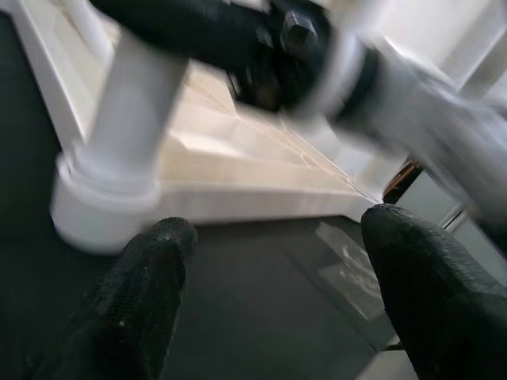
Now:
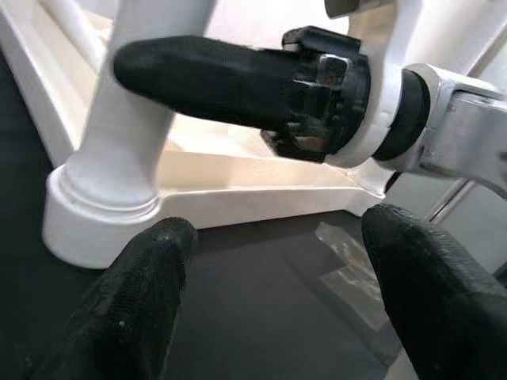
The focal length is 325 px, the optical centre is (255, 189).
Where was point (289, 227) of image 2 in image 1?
[287, 227]
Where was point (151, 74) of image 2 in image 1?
moved
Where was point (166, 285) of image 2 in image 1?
on the gripper
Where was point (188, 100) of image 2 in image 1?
moved
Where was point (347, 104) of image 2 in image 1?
moved
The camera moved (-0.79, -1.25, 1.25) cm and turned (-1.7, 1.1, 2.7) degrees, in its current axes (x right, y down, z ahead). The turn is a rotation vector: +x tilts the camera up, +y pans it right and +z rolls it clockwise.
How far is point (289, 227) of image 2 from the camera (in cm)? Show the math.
Same point in image 1: (287, 227)
Lens distortion: small
Corrected for the turn = (287, 227) rotated by (1.7, -1.1, -2.7) degrees = (282, 216)
Shift in y = 216 - 227 = -11 px
Pixels from centre = 216 - 189 = 27 px
Depth = (focal length * move down - pixels from centre * move ahead) / shift = (325 * (-1.25) - 27 * 1.25) / (-11) = (-406.25 - 33.75) / (-11) = -440 / (-11) = 40.0 cm
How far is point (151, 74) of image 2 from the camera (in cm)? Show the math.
Same point in image 1: it moved, so can't triangulate
Depth: about 11.1 cm
